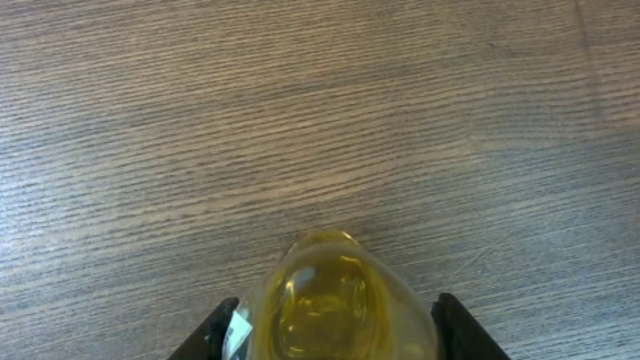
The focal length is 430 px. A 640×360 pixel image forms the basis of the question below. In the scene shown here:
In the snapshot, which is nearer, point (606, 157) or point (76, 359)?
point (76, 359)

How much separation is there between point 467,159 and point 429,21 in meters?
0.072

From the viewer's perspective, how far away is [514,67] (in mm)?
213

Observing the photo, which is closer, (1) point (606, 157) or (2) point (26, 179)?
(2) point (26, 179)

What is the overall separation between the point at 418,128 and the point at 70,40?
0.168m

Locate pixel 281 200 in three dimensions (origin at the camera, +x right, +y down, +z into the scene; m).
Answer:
(-0.017, 0.009, 0.201)

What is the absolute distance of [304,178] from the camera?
7.95 inches

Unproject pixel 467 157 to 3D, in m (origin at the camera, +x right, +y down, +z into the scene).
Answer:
(0.073, -0.011, 0.208)

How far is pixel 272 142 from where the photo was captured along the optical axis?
20.2 centimetres

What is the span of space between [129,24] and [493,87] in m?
0.179

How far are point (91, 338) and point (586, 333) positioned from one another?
234 millimetres

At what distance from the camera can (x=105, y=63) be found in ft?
0.653

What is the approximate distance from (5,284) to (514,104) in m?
0.250

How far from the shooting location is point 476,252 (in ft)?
0.675

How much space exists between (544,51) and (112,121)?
0.216 metres

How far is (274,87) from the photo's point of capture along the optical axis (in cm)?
20.4

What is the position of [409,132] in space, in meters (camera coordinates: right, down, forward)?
(0.044, -0.024, 0.207)

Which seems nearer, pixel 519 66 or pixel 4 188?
pixel 4 188

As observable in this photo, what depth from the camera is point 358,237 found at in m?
0.202

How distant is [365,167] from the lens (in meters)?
0.204

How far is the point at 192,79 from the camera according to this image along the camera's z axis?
20.1 centimetres
